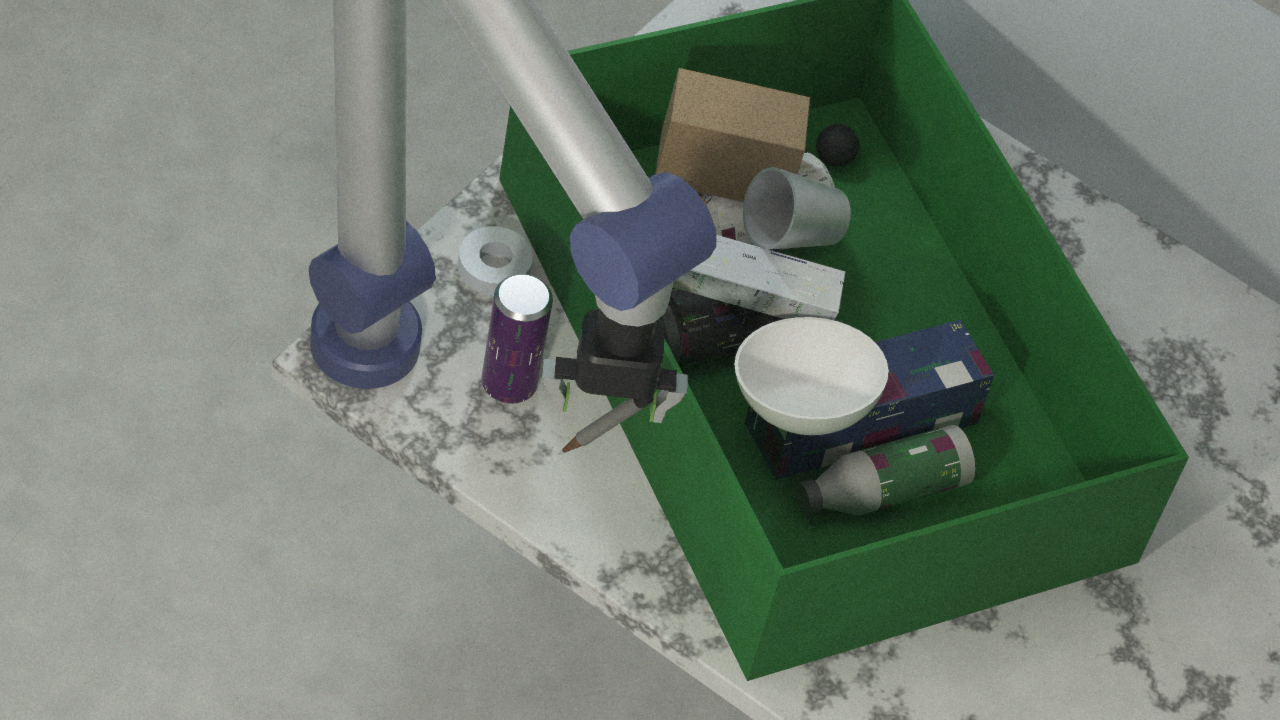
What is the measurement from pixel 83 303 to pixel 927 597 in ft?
4.484

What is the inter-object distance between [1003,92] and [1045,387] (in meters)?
0.354

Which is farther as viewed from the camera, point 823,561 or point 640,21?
point 640,21

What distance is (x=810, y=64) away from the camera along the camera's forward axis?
3.017 m

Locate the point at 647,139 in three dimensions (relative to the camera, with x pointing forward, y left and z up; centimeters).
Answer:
(300.7, -0.7, 21.9)

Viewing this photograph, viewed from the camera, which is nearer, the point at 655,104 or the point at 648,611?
the point at 648,611

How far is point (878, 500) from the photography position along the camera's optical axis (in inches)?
108.25

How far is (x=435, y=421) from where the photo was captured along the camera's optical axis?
2.785 m

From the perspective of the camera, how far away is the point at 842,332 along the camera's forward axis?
2.760 m

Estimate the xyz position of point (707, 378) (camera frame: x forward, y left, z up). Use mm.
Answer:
(2853, -64, -17)

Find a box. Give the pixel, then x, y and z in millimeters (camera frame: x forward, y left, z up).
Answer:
[730, 133], at (2815, -84, 210)

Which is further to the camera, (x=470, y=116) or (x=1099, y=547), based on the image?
(x=470, y=116)

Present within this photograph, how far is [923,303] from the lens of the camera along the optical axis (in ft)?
9.658

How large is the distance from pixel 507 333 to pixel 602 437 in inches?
5.85

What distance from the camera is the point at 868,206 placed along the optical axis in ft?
9.874

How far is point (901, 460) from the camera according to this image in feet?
9.039

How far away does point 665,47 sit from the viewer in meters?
2.901

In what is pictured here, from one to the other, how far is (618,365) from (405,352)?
0.392m
